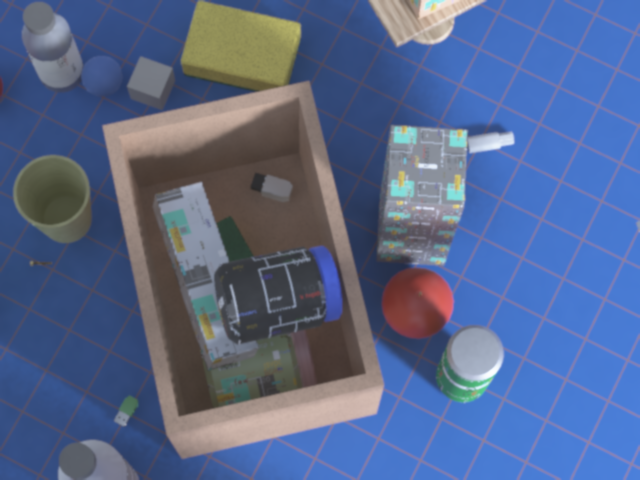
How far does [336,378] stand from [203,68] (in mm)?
352

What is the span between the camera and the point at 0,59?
5.414ft

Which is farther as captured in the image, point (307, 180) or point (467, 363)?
point (307, 180)

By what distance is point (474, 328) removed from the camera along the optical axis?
1439mm

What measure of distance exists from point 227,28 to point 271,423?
432mm

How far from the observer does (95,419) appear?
154.9cm

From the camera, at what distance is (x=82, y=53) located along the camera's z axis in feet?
5.422

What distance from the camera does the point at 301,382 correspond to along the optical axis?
1493 mm

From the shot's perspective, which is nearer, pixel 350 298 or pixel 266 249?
pixel 350 298

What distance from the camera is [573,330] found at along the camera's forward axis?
5.171ft

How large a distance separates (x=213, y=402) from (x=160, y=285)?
0.521ft

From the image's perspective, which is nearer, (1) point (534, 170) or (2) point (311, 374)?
(2) point (311, 374)

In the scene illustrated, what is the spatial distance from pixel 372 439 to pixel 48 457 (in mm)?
325

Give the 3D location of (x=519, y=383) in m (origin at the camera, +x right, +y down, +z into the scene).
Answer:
(0.202, 0.146, 1.561)

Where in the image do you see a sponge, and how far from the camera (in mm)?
(240, 48), 1613 mm

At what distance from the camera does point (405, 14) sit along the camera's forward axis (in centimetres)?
156.1

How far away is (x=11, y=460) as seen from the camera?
1.538 m

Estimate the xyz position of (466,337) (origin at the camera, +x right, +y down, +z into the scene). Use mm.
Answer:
(137, 91, 1437)

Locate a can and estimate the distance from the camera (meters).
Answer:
(469,363), 1.430 meters
